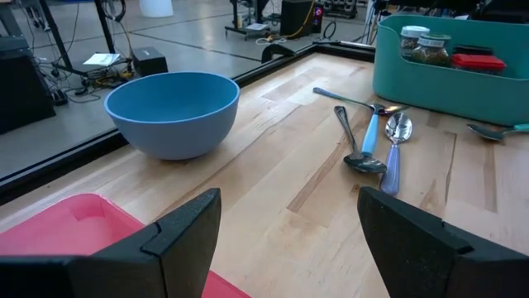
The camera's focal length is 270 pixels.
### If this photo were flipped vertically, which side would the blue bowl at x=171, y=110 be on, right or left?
left

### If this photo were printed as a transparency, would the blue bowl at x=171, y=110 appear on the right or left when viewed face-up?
left

